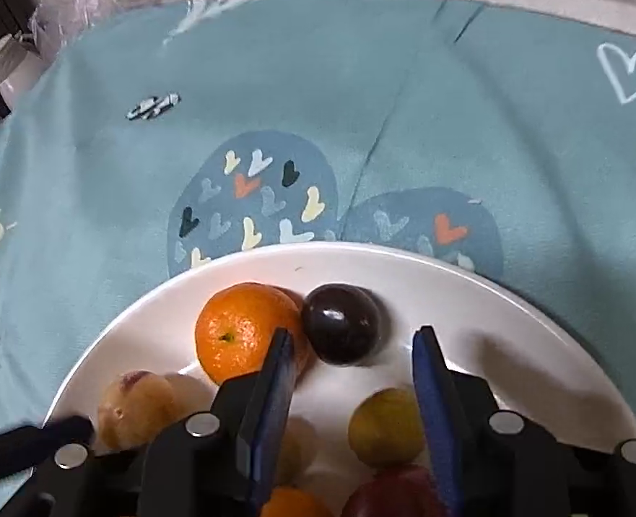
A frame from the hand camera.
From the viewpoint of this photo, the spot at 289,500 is 0.13 meters away.
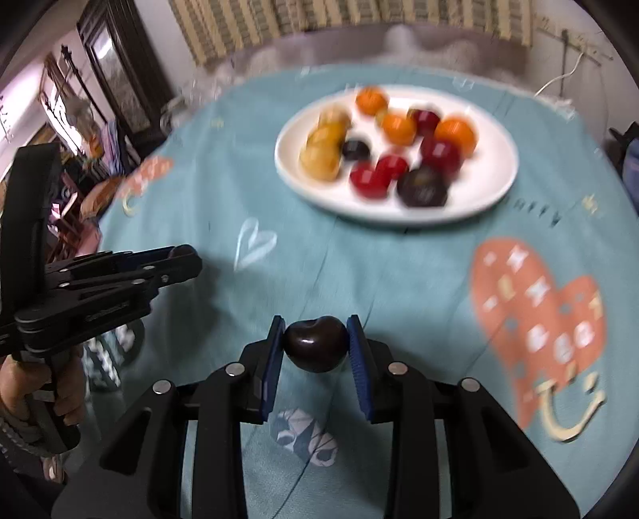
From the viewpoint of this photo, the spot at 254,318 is 0.18 meters away.
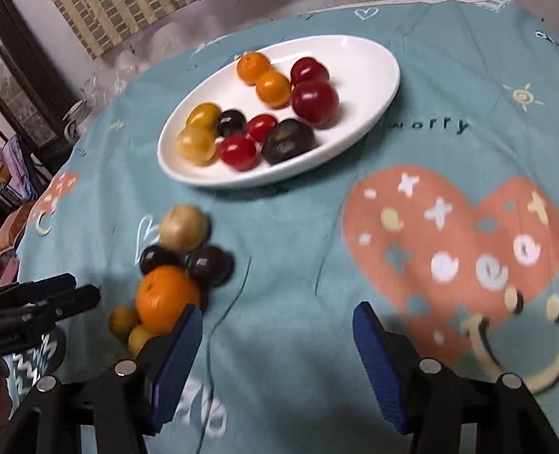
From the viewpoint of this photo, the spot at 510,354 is 0.11 meters away.
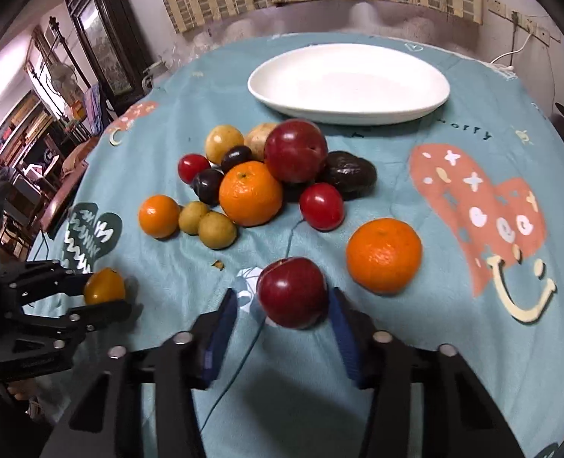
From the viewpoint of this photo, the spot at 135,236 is 0.20 meters away.
